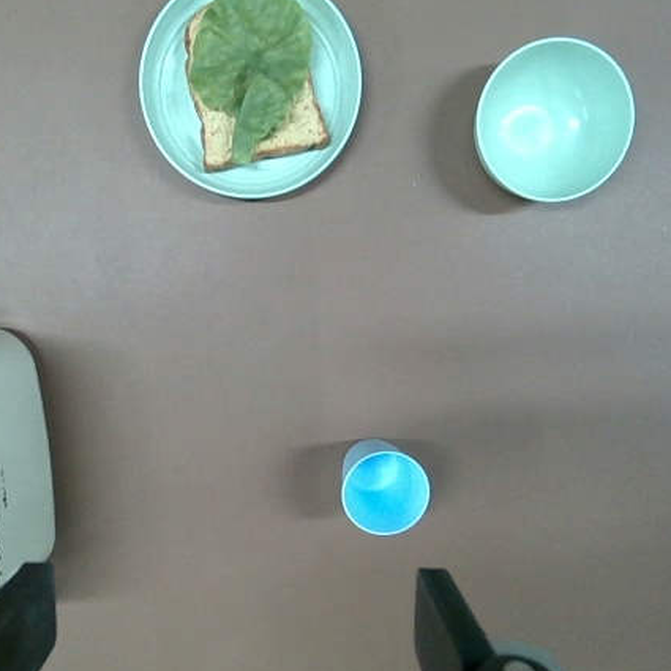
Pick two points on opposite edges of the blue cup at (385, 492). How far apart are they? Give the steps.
True span ≈ 8.3 cm
Edge pixels: (385, 442), (385, 534)
Span in pixels = 534 - 442 = 92 px
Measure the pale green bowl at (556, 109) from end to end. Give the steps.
True span ≈ 13.5 cm
Edge pixels: (554, 38), (554, 201)
Span in pixels = 201 - 38 = 163 px
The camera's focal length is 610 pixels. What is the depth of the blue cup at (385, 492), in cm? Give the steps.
Distance from the camera = focal length * true span / span in pixels = 610 * 8.3 / 92 = 55.0 cm
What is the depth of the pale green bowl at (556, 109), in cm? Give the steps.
Distance from the camera = focal length * true span / span in pixels = 610 * 13.5 / 163 = 50.5 cm
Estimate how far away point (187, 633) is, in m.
0.647
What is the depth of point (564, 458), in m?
0.618
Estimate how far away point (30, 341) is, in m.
0.602
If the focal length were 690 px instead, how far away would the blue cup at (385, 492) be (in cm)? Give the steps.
Distance from the camera = focal length * true span / span in pixels = 690 * 8.3 / 92 = 62.3 cm
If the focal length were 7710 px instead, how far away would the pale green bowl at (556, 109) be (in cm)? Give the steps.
Distance from the camera = focal length * true span / span in pixels = 7710 * 13.5 / 163 = 638.6 cm
